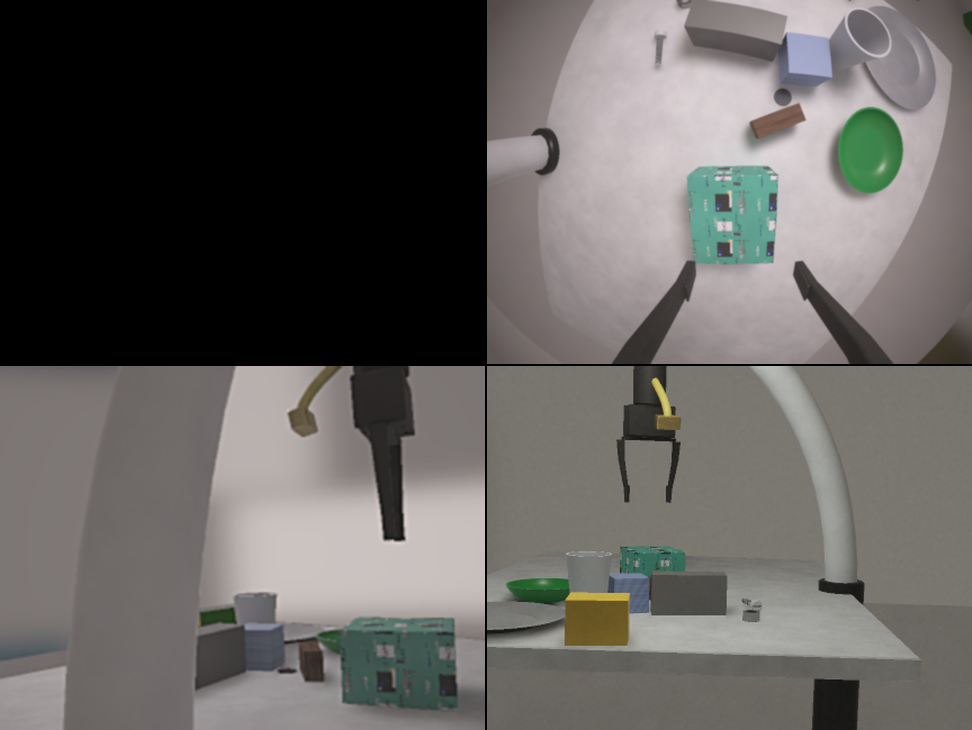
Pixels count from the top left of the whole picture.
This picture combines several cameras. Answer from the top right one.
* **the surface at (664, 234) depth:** 0.321 m
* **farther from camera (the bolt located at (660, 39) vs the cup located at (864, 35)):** the bolt
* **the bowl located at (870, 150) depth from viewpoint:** 0.278 m
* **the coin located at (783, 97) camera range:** 0.270 m
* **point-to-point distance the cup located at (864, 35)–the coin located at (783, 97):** 0.154 m
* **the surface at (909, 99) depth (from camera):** 0.248 m
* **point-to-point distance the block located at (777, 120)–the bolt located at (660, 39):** 0.205 m
